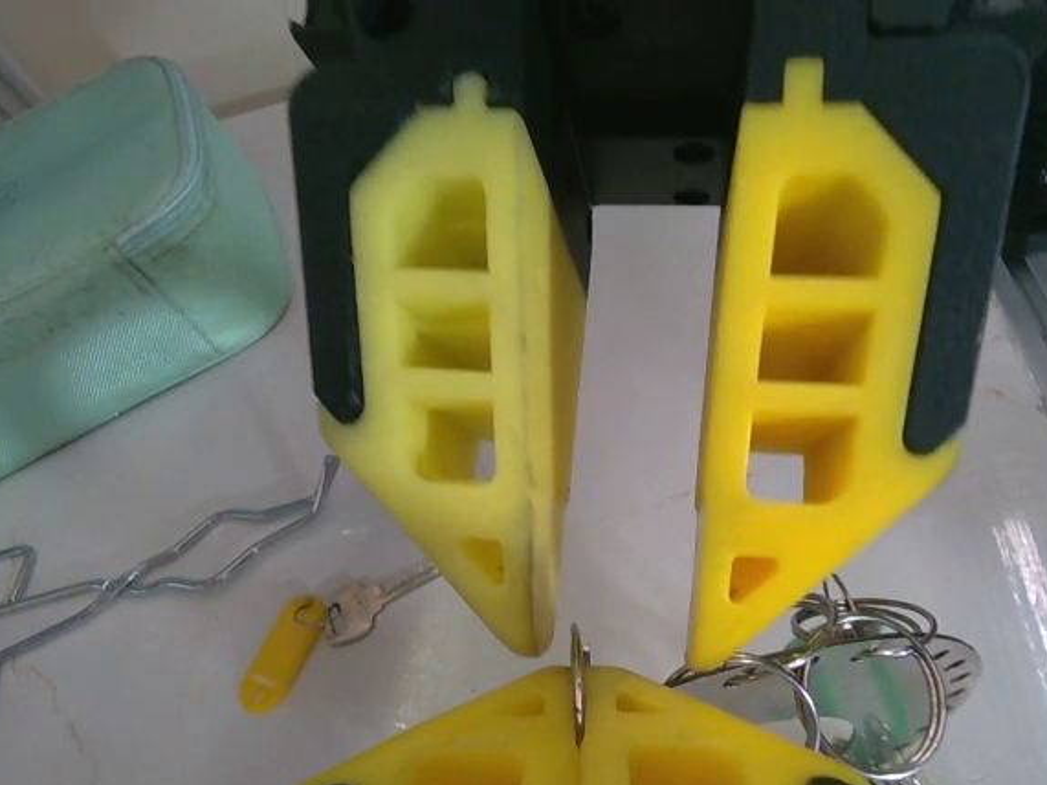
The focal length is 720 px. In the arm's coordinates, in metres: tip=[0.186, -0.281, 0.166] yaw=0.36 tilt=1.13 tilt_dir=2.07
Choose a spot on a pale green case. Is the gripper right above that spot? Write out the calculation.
Pale green case: pixel (136, 266)
Going straight down, the gripper lands at: (583, 707)
Error right in the image ≈ -0.250 m
Error up in the image ≈ 0.260 m
Image right, in the arm's axes = (cos(yaw), sin(yaw)) = (cos(0.36), sin(0.36)) = (0.936, 0.352)
Image up, in the arm's axes = (-sin(yaw), cos(yaw)) = (-0.352, 0.936)
Move = error right × image right + error up × image up = -0.250 × (0.936, 0.352) + 0.260 × (-0.352, 0.936) = (-0.326, 0.155) m
Goal = tip + move = (0.186, -0.281) + (-0.326, 0.155) = (-0.140, -0.126) m
Length of the move = √((-0.326)² + 0.155²) = 0.361 m
Lined up (within 0.02 m)? 0.361 ≥ 0.02, so no
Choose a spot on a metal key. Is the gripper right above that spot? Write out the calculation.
Metal key: pixel (356, 604)
Going straight down, the gripper lands at: (583, 707)
Error right in the image ≈ -0.136 m
Error up in the image ≈ 0.098 m
Image right, in the arm's axes = (cos(yaw), sin(yaw)) = (cos(0.36), sin(0.36)) = (0.936, 0.352)
Image up, in the arm's axes = (-sin(yaw), cos(yaw)) = (-0.352, 0.936)
Move = error right × image right + error up × image up = -0.136 × (0.936, 0.352) + 0.098 × (-0.352, 0.936) = (-0.162, 0.044) m
Goal = tip + move = (0.186, -0.281) + (-0.162, 0.044) = (0.024, -0.237) m
Length of the move = √((-0.162)² + 0.044²) = 0.168 m
Lined up (within 0.02 m)? 0.168 ≥ 0.02, so no
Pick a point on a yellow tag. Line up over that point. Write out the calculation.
Yellow tag: pixel (290, 641)
Going straight down, the gripper lands at: (583, 707)
Error right in the image ≈ -0.163 m
Error up in the image ≈ 0.085 m
Image right, in the arm's axes = (cos(yaw), sin(yaw)) = (cos(0.36), sin(0.36)) = (0.936, 0.352)
Image up, in the arm's axes = (-sin(yaw), cos(yaw)) = (-0.352, 0.936)
Move = error right × image right + error up × image up = -0.163 × (0.936, 0.352) + 0.085 × (-0.352, 0.936) = (-0.182, 0.022) m
Goal = tip + move = (0.186, -0.281) + (-0.182, 0.022) = (0.004, -0.259) m
Length of the move = √((-0.182)² + 0.022²) = 0.183 m
Already lined up (within 0.02 m)? 0.183 ≥ 0.02, so no
